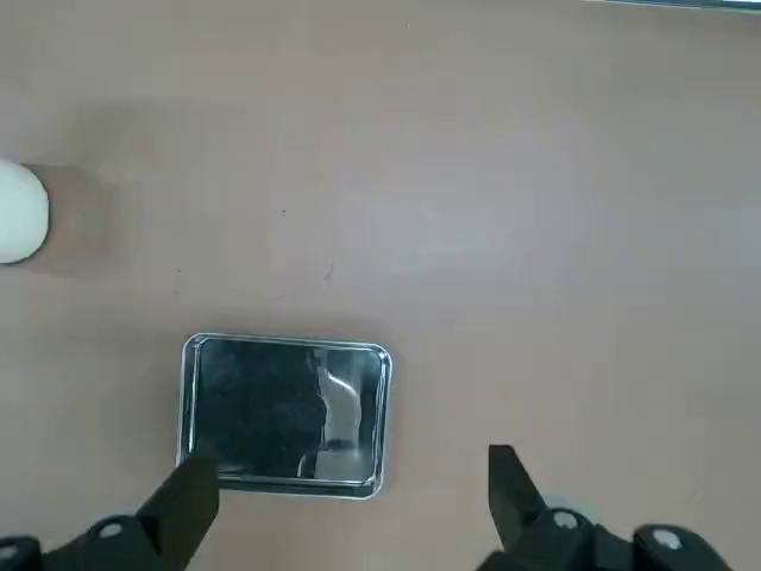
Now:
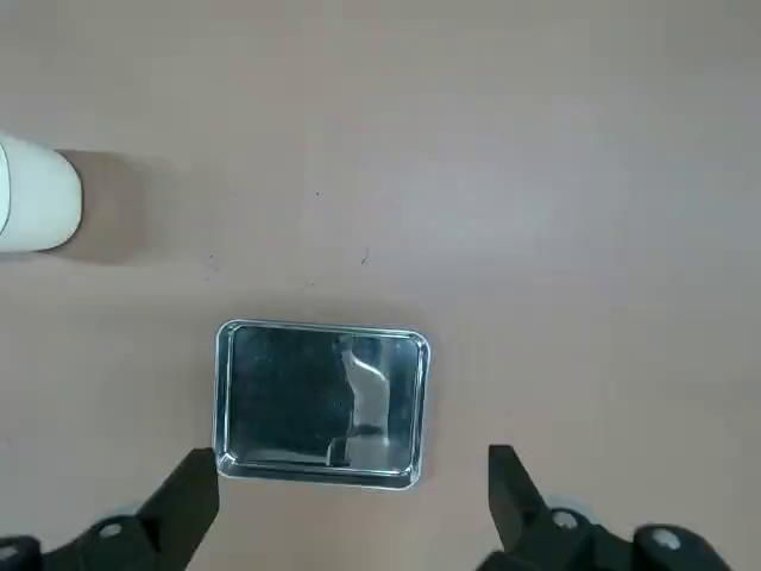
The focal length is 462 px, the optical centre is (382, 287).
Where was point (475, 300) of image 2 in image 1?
[436, 314]
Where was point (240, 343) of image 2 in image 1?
[207, 356]
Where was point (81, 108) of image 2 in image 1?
[49, 123]
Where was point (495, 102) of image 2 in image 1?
[455, 127]
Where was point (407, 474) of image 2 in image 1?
[370, 483]
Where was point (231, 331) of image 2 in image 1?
[197, 344]
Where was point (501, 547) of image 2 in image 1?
on the gripper
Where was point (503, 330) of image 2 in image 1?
[463, 343]
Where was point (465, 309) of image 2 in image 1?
[427, 323]
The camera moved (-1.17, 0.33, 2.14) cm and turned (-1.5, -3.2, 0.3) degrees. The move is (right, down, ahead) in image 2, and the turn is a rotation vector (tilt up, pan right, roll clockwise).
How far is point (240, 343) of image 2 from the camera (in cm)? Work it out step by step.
Match in image 1: (207, 356)
Lens distortion: small
Corrected for the turn = (207, 356) rotated by (1.5, 3.2, -0.3) degrees = (237, 343)
Shift in x = 237 - 240 = -3 px, too small to triangulate
Depth by eye: about 57.5 cm
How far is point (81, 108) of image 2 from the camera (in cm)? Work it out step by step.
Match in image 1: (49, 123)
Lens distortion: small
Corrected for the turn = (49, 123) rotated by (1.5, 3.2, -0.3) degrees = (83, 117)
Shift in y = 117 - 108 = 9 px, too small to triangulate
Depth by eye: about 56.5 cm
